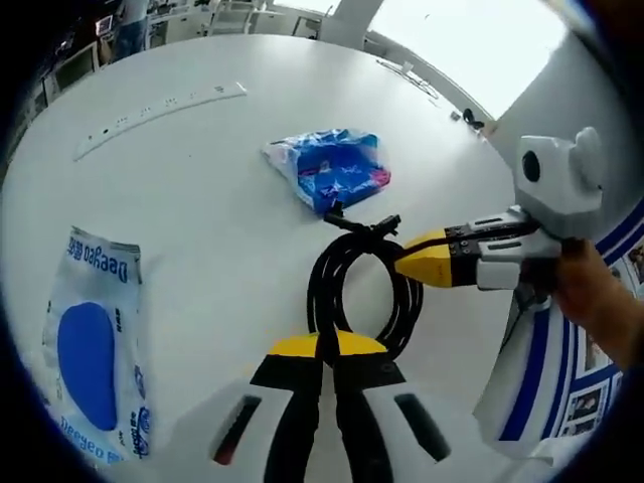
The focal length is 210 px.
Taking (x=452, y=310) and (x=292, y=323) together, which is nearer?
(x=292, y=323)

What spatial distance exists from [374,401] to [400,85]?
98.7 centimetres

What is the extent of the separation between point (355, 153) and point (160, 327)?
0.862ft

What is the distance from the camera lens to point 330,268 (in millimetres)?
139

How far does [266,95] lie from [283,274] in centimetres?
29.2

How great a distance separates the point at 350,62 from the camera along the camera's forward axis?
1.932ft

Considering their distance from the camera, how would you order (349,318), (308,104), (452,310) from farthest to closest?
(308,104) > (452,310) > (349,318)

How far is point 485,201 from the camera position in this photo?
0.415 m

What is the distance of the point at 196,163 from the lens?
0.175 metres

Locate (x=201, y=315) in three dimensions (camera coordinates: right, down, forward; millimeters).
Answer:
(-89, 54, 124)

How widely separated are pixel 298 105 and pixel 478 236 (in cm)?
30.9

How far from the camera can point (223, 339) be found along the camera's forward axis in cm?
12.3

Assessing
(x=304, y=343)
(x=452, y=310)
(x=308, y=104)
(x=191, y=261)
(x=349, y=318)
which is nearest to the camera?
(x=304, y=343)

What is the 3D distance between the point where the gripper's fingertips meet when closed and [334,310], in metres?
0.011

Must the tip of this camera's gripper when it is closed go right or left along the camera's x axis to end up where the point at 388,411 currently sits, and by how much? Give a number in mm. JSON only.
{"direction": "right", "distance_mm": 21}

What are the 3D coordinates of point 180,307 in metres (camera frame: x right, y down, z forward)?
(-0.105, 0.048, 0.119)

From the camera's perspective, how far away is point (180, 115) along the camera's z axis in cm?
19.5

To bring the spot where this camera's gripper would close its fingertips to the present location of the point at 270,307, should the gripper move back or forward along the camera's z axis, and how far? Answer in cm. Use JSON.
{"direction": "forward", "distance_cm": 2.2}

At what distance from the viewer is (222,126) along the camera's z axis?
210mm

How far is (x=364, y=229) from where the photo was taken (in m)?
0.155

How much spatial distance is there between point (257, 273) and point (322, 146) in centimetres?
13.6

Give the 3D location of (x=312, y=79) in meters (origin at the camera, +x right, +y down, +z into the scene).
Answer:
(-0.033, -0.347, 0.365)

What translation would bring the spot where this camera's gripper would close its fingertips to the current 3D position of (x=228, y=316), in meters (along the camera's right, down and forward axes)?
(-0.067, 0.004, 0.007)

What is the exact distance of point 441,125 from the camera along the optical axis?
1.887ft

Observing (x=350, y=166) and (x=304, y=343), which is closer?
(x=304, y=343)

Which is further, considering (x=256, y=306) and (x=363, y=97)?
(x=363, y=97)

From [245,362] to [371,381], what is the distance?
10.0cm
